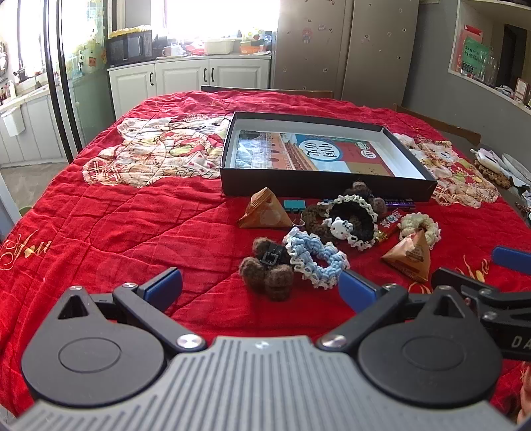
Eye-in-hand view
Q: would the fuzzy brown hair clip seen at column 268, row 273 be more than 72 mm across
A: no
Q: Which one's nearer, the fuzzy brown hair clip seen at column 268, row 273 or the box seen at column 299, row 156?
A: the fuzzy brown hair clip
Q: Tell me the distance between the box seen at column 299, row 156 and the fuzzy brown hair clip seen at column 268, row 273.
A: approximately 249 mm
